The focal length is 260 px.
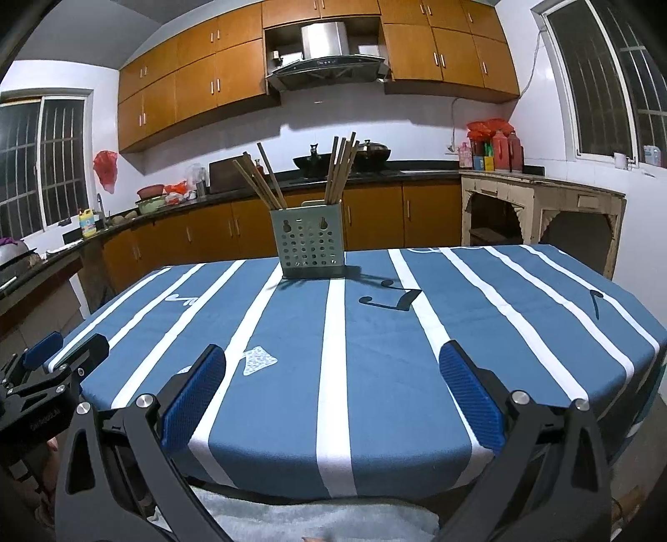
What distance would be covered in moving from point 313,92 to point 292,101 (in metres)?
0.194

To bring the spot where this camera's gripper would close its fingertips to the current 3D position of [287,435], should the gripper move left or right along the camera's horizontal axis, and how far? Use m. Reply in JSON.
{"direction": "left", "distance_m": 0.041}

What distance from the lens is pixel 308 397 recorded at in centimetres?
23.4

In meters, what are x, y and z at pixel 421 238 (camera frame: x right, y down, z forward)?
(0.581, -0.212, 1.629)

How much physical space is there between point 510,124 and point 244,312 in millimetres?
2484

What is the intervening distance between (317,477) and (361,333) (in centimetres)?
19.1

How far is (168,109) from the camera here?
1.506 meters

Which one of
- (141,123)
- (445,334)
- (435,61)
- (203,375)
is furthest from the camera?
(141,123)

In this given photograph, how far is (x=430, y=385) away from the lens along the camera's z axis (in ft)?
0.751

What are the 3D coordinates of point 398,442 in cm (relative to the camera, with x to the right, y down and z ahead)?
(5.5, 14.4, 17.5)

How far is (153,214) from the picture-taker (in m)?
1.653

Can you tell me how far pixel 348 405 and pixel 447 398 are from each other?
9.7cm

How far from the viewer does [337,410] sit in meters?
0.216

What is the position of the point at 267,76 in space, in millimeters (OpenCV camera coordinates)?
(-479, -1400, 1420)

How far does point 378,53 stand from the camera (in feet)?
5.214

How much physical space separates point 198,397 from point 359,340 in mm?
249

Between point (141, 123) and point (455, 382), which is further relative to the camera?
point (141, 123)

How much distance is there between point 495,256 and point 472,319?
0.300 meters

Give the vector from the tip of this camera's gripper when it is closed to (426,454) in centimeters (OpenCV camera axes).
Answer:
(7.5, 11.5, 3.2)

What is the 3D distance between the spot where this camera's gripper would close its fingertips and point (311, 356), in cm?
17.8

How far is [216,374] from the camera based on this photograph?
0.102 metres

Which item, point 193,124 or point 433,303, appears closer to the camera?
point 433,303

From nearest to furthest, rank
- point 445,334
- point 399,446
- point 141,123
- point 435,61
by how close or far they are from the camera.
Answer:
1. point 399,446
2. point 445,334
3. point 435,61
4. point 141,123

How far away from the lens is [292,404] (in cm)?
22.7

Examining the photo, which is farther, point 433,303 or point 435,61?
point 435,61

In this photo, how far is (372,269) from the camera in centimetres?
51.9

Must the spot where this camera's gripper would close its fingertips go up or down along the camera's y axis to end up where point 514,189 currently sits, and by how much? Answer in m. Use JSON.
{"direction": "up", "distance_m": 0.374}
